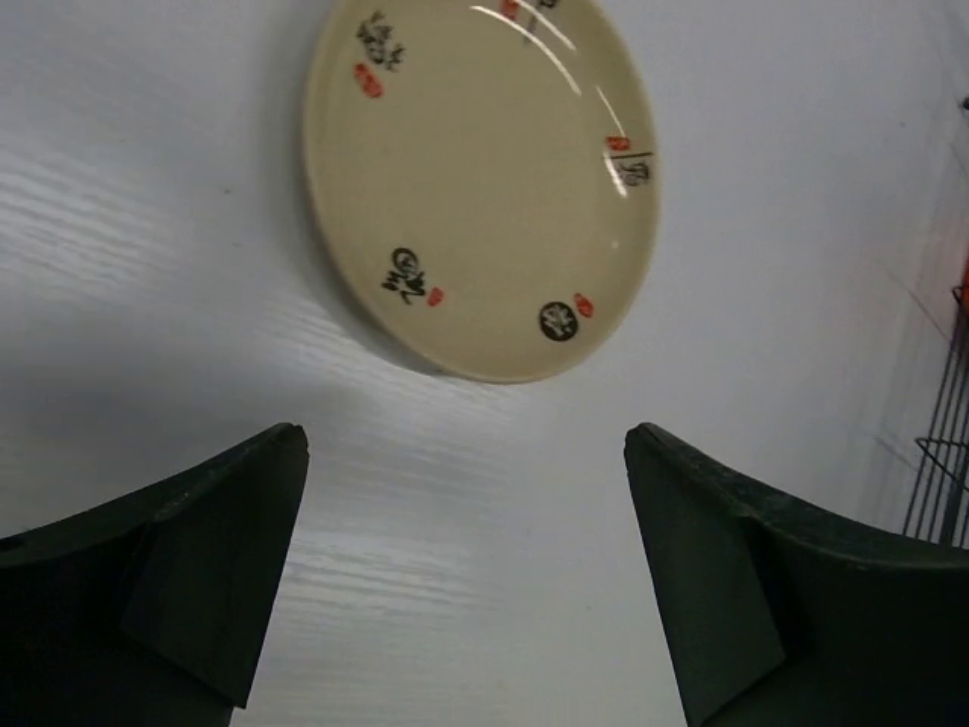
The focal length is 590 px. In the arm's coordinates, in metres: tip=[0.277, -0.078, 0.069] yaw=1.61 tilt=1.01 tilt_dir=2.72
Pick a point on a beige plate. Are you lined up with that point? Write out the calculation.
Beige plate: pixel (479, 147)
Going straight down, the gripper lands at: (371, 417)
Gap right in the picture ≈ 0.040 m
Gap up in the picture ≈ 0.095 m
Picture right, in the arm's axes = (cos(yaw), sin(yaw)) = (cos(1.61), sin(1.61)) = (-0.039, 0.999)
Picture up, in the arm's axes = (-sin(yaw), cos(yaw)) = (-0.999, -0.039)
Move = gap right · picture right + gap up · picture up = 0.040 · (-0.039, 0.999) + 0.095 · (-0.999, -0.039) = (-0.096, 0.036) m
Target = tip + move = (0.277, -0.078) + (-0.096, 0.036) = (0.181, -0.042) m
Length of the move = √((-0.096)² + 0.036²) = 0.103 m
Lined up (within 0.02 m)? 0.103 ≥ 0.02, so no
